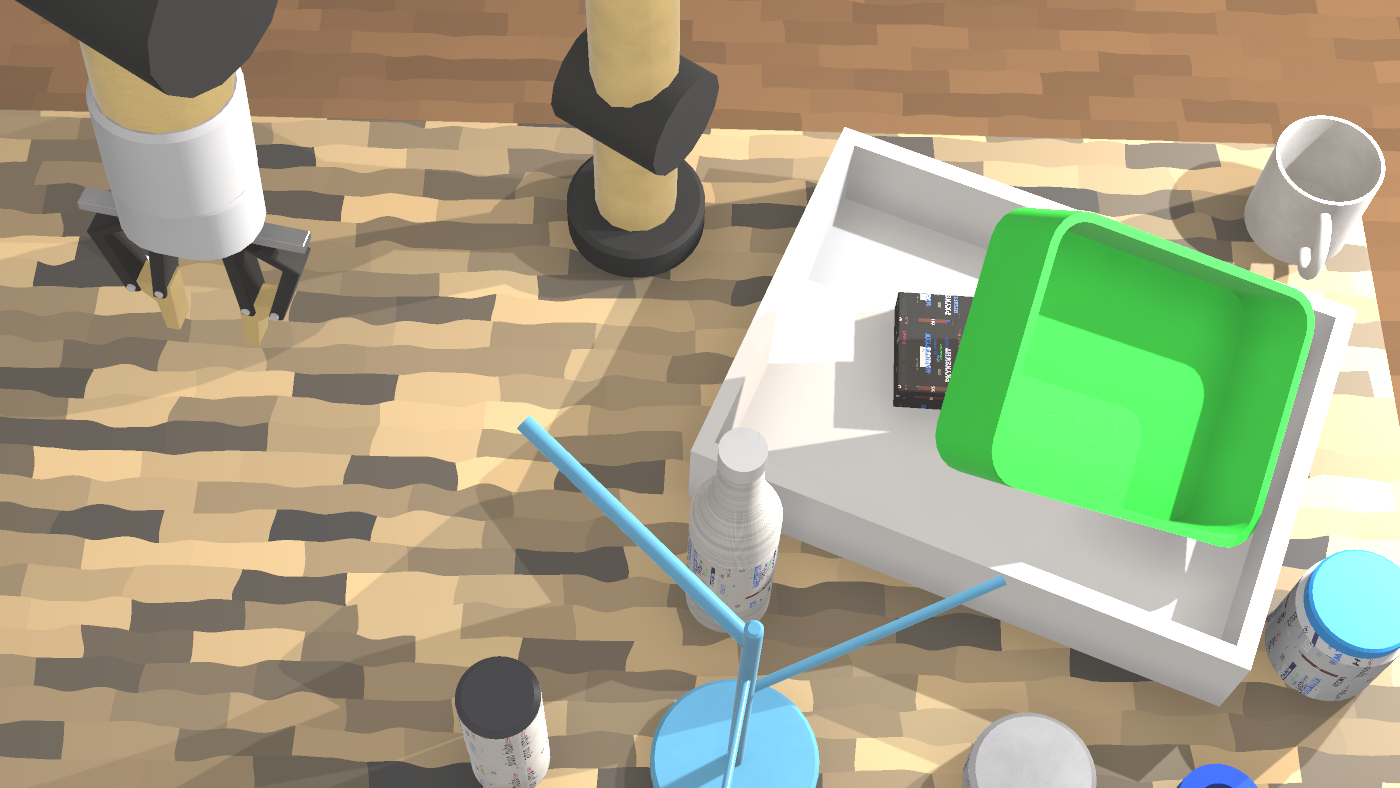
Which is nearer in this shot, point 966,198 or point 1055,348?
point 1055,348

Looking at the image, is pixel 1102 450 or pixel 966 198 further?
pixel 966 198

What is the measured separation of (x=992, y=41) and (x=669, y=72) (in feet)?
4.837

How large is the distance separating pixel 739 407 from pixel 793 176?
0.780ft

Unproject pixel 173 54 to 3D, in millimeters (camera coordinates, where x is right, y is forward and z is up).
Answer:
(-215, 764, 139)

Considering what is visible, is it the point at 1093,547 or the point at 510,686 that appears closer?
the point at 510,686

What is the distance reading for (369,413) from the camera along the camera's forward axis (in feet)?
4.532

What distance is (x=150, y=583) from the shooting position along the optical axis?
4.312 feet

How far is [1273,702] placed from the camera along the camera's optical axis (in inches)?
51.01

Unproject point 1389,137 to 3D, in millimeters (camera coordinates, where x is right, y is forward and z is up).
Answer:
(955, 2586, 355)

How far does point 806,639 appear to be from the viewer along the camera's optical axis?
4.291 ft

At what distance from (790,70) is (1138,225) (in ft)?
3.933

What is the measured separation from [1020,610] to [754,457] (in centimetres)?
28.2

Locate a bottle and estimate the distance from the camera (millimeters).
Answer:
[735,529], 1170 millimeters

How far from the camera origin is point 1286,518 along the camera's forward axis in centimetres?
127.9

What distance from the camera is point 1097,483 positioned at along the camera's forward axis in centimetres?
131.5

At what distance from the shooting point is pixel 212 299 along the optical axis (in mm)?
1423

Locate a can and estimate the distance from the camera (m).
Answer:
(503, 723), 1.135 m

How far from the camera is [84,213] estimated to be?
1456 mm
